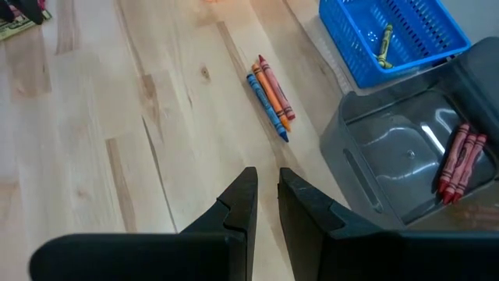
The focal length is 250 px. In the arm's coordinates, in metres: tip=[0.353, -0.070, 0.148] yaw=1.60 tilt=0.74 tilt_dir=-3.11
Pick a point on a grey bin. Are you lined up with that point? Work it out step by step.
Grey bin: pixel (460, 160)
Where the gripper would land if lowered vertically: (258, 215)
Gap right in the image ≈ 0.217 m
Gap up in the image ≈ 0.056 m
Image right, in the arm's axes = (cos(yaw), sin(yaw)) = (cos(1.60), sin(1.60)) = (-0.029, 1.000)
Image up, in the arm's axes = (-sin(yaw), cos(yaw)) = (-1.000, -0.029)
Move = gap right × image right + gap up × image up = 0.217 × (-0.029, 1.000) + 0.056 × (-1.000, -0.029) = (-0.062, 0.215) m
Target = tip + move = (0.353, -0.070) + (-0.062, 0.215) = (0.291, 0.145) m
Length of the move = √((-0.062)² + 0.215²) = 0.224 m
Lined up (within 0.02 m)? 0.224 ≥ 0.02, so no
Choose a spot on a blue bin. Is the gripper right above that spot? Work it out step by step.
Blue bin: pixel (360, 53)
Where the gripper would land if lowered vertically: (258, 215)
Gap right in the image ≈ 0.110 m
Gap up in the image ≈ 0.163 m
Image right, in the arm's axes = (cos(yaw), sin(yaw)) = (cos(1.60), sin(1.60)) = (-0.029, 1.000)
Image up, in the arm's axes = (-sin(yaw), cos(yaw)) = (-1.000, -0.029)
Move = gap right × image right + gap up × image up = 0.110 × (-0.029, 1.000) + 0.163 × (-1.000, -0.029) = (-0.166, 0.105) m
Target = tip + move = (0.353, -0.070) + (-0.166, 0.105) = (0.187, 0.035) m
Length of the move = √((-0.166)² + 0.105²) = 0.196 m
Lined up (within 0.02 m)? 0.196 ≥ 0.02, so no
